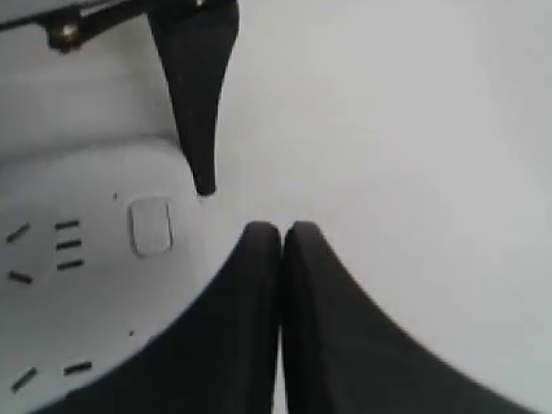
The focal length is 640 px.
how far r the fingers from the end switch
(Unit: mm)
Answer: 95mm.
